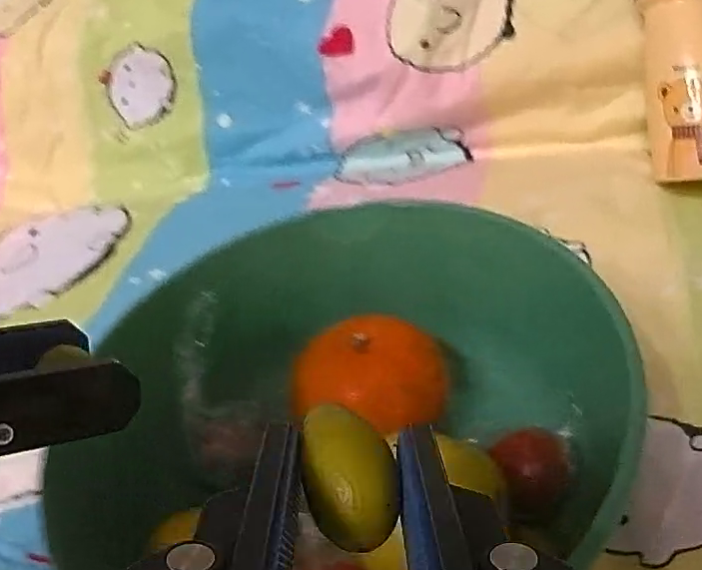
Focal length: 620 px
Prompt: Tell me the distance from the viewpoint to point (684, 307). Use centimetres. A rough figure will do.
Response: 28 cm, roughly.

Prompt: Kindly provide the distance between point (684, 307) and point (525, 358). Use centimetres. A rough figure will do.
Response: My estimate is 10 cm.

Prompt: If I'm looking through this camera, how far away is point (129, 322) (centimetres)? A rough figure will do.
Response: About 25 cm from the camera.

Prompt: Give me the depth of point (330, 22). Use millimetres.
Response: 436 mm, roughly.

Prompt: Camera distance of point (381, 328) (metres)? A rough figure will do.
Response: About 0.25 m.

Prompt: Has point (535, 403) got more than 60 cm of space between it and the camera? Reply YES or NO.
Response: NO

